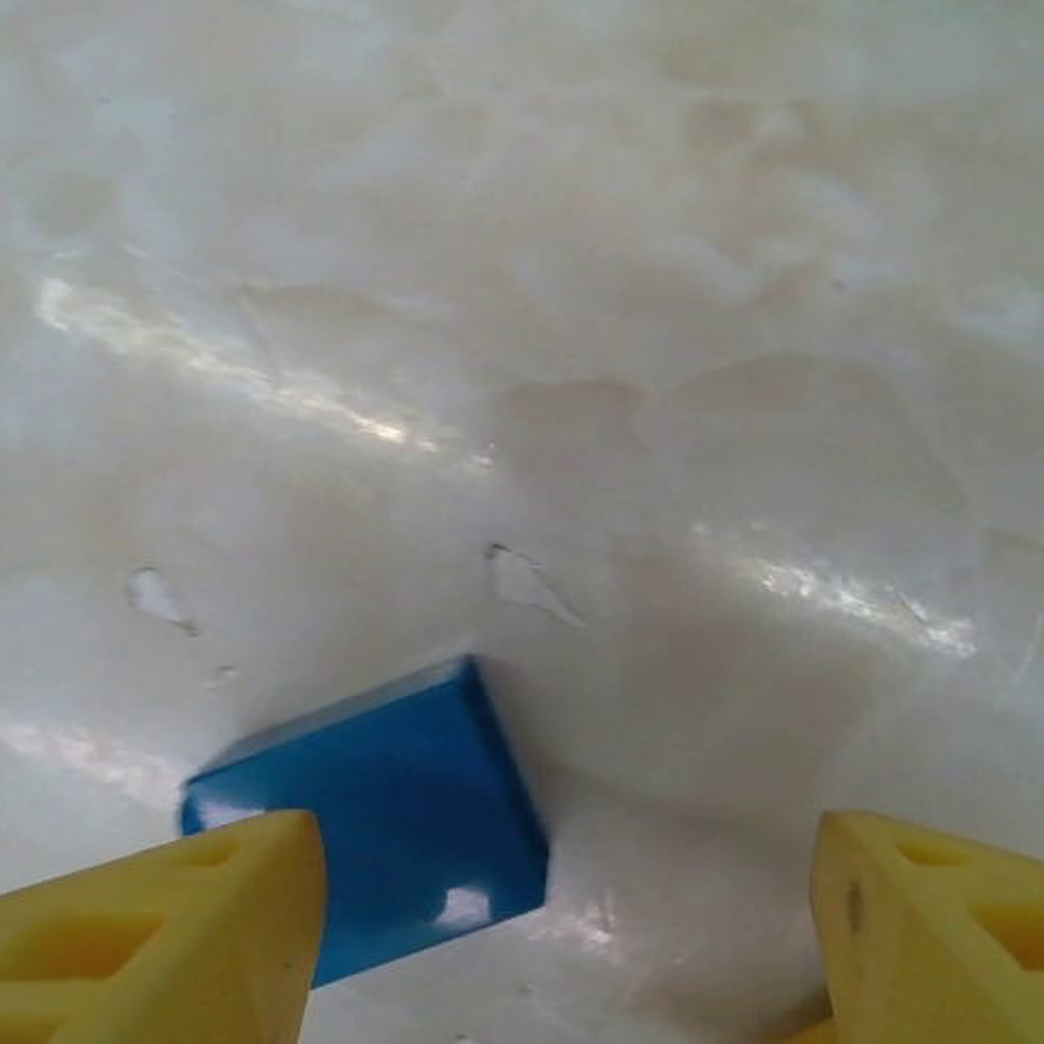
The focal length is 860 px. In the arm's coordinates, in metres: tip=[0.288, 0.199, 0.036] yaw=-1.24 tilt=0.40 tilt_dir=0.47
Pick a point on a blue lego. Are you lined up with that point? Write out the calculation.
Blue lego: pixel (379, 816)
Where the gripper would land: (578, 768)
Offset right in the image ≈ -0.025 m
Offset up in the image ≈ -0.001 m
Image right, in the arm's axes = (cos(yaw), sin(yaw)) = (cos(-1.24), sin(-1.24)) = (0.325, -0.946)
Image up, in the arm's axes = (-sin(yaw), cos(yaw)) = (0.946, 0.325)
Move = offset right × image right + offset up × image up = -0.025 × (0.325, -0.946) + (-0.001) × (0.946, 0.325) = (-0.009, 0.023) m
Goal = tip + move = (0.288, 0.199) + (-0.009, 0.023) = (0.279, 0.222) m
Distance to move = √((-0.009)² + 0.023²) = 0.025 m
Lined up (within 0.02 m)? 0.025 ≥ 0.02, so no
